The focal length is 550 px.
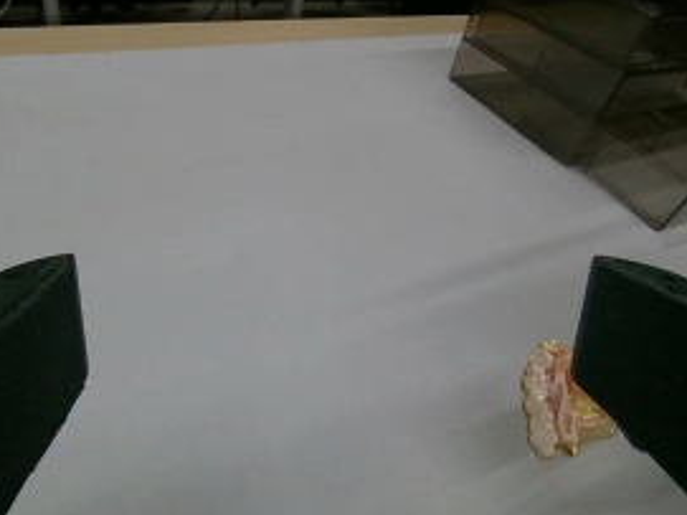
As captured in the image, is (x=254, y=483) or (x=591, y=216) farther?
(x=591, y=216)

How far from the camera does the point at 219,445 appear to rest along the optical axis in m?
0.184

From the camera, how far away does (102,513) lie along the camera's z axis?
158 millimetres

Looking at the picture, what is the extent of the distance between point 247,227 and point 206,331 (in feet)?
0.232

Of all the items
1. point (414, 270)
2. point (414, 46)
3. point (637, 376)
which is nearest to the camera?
point (637, 376)

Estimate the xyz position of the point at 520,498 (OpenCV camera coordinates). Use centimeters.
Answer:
(6.2, 8.5, 19.7)

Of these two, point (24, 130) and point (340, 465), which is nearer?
point (340, 465)

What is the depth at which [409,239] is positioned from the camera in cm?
29.5

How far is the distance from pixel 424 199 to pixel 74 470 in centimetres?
23.2

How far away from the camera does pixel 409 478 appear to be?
0.631ft

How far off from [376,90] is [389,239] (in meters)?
0.178

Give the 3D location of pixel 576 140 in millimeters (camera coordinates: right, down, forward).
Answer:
(155, -78, 386)

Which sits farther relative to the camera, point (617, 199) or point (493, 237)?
point (617, 199)

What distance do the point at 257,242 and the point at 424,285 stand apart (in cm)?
8.4

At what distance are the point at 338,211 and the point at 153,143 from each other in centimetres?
11.4

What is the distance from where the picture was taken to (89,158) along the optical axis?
11.28 inches

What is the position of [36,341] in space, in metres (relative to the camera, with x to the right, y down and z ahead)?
(-0.045, 0.012, 0.077)

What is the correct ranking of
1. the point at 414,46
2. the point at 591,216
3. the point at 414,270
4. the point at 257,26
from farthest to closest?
1. the point at 414,46
2. the point at 257,26
3. the point at 591,216
4. the point at 414,270

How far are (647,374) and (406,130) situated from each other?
1.042ft

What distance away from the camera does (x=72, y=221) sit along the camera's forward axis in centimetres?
24.8

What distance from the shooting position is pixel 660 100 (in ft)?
1.295

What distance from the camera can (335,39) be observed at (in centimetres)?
48.8

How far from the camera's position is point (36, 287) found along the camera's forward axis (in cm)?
7.9
